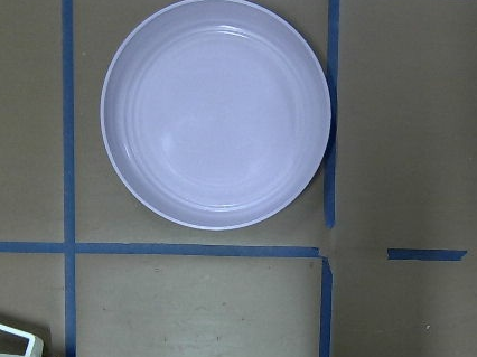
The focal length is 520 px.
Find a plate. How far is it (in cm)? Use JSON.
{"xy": [216, 113], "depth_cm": 47.2}
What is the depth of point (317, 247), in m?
0.49
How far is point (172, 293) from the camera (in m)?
0.49
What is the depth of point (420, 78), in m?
0.47
